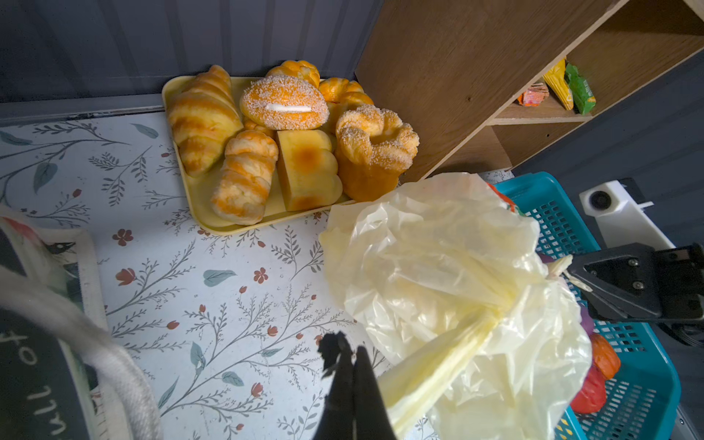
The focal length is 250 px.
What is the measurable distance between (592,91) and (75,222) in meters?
0.75

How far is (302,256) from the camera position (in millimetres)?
325

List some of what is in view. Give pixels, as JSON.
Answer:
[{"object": "flat yellow tray", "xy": [182, 87]}]

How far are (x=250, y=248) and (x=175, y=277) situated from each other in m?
0.08

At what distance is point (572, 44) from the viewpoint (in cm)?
21.8

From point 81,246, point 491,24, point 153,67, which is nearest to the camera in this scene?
point 81,246

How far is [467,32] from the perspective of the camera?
0.952 ft

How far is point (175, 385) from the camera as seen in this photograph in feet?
0.76

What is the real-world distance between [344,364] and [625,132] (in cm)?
68.9

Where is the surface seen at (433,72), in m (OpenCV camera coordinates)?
(0.112, -0.192, 0.340)

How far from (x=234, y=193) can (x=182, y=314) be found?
0.13 m

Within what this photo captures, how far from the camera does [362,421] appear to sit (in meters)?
0.06

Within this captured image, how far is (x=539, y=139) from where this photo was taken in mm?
511

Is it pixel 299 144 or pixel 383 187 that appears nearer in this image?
pixel 299 144

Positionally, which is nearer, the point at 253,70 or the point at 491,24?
the point at 491,24

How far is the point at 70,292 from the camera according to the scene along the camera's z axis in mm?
220

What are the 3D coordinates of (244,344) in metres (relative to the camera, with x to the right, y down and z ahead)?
(-0.116, 0.125, 0.265)

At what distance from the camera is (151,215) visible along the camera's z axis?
0.902 ft
